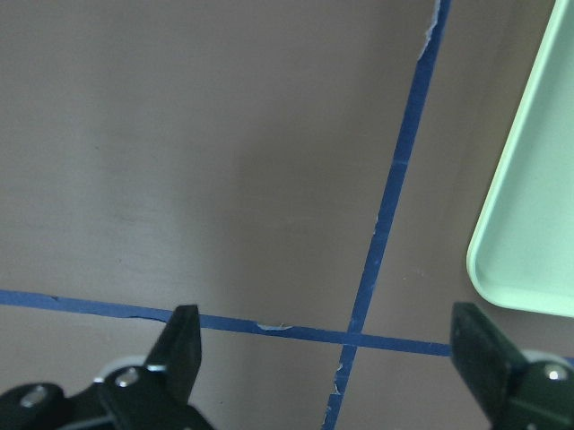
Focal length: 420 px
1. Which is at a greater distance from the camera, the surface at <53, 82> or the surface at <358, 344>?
the surface at <358, 344>
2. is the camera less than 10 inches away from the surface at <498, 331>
yes
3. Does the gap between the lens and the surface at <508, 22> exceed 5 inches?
yes
